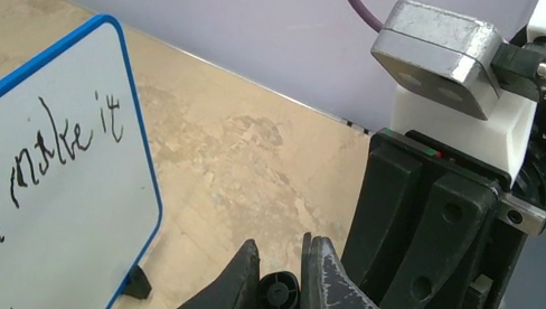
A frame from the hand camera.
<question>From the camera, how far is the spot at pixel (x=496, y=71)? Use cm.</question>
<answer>15.8 centimeters</answer>
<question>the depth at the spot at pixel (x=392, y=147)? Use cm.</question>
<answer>19.5 centimeters</answer>
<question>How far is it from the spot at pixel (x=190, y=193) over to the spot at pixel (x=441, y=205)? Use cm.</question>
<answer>39.7 centimeters</answer>
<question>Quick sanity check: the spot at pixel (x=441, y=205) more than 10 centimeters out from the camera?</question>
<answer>yes</answer>
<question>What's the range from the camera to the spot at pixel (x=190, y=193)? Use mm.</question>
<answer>541 millimeters</answer>
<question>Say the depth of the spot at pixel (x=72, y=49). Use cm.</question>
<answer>31.5 centimeters</answer>
